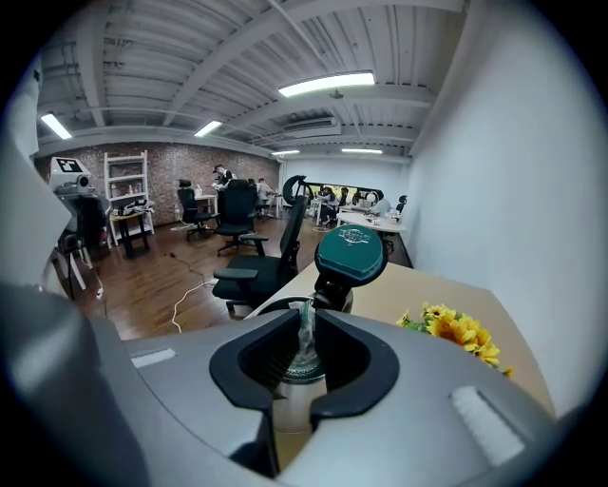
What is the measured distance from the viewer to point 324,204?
4623 mm

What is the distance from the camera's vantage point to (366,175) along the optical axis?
465.2 centimetres

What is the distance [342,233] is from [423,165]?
361.1 cm

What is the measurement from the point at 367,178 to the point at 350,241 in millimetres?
5491

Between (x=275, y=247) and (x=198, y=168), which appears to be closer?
(x=275, y=247)

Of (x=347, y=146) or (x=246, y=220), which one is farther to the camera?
(x=347, y=146)

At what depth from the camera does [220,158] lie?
169.31 inches

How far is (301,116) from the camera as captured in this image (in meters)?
3.122

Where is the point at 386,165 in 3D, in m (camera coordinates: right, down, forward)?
(2.841, -2.649, 4.285)

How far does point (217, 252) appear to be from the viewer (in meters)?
2.196

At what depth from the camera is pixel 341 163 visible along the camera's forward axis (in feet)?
15.979

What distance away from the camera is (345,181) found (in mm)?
5020

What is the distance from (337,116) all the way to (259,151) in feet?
11.529

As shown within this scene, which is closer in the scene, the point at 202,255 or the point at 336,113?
the point at 202,255

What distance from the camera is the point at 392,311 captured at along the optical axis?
391 mm

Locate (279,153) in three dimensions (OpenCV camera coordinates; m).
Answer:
(-1.008, -3.530, 5.176)

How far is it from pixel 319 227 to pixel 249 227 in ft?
8.216
